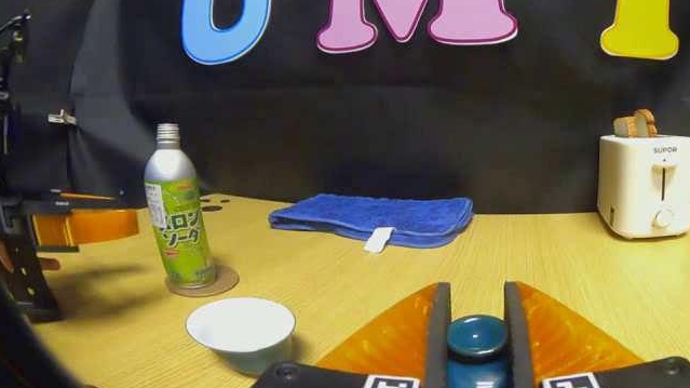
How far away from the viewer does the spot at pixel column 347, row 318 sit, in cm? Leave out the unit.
33.1
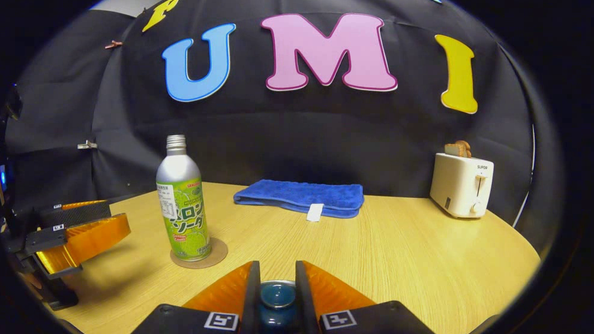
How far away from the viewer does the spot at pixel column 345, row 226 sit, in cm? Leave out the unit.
39.5
